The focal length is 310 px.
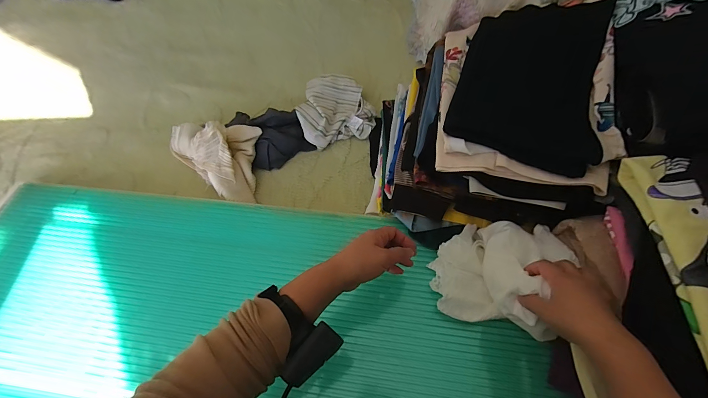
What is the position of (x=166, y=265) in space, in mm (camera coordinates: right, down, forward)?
(-345, 122, 570)

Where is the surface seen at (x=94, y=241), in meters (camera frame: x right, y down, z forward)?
(-0.501, 0.081, 0.601)

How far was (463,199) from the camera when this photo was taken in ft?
1.713

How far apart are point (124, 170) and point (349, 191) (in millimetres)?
574

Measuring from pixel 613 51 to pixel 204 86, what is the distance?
36.50 inches

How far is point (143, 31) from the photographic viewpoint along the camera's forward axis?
100.2 centimetres

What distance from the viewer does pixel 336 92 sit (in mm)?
776

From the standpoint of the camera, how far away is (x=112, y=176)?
0.765m

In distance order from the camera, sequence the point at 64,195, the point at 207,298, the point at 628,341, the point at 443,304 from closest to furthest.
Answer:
the point at 628,341 < the point at 443,304 < the point at 207,298 < the point at 64,195

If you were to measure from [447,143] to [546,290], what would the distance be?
23.2cm

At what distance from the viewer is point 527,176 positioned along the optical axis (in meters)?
0.436

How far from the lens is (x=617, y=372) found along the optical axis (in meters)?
0.294

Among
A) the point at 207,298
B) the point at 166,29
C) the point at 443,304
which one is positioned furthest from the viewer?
the point at 166,29

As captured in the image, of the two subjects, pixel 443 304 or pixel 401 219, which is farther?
pixel 401 219

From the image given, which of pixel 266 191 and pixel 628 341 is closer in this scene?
pixel 628 341

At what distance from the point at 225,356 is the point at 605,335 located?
0.385 m

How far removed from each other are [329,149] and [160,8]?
0.896 metres

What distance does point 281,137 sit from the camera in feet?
2.394

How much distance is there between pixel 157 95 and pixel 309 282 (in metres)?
0.792

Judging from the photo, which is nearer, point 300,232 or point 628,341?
point 628,341

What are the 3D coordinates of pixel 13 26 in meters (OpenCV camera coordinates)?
(-1.105, -0.560, 1.009)

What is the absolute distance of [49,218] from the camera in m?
0.625

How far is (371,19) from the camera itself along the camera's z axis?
1.003 m
